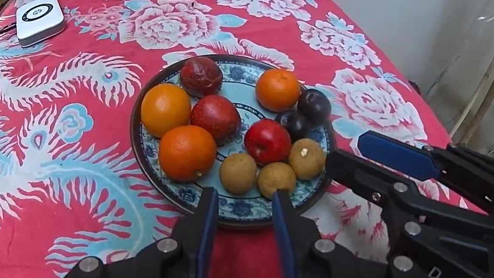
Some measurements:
From the viewpoint of this photo, the blue patterned plate is 15.0 centimeters away.
The width across the smaller orange near 276,89 works out to 3.4 centimeters.
Of the pair the smaller orange near 276,89 and the red floral cloth, the one farther out is the smaller orange.
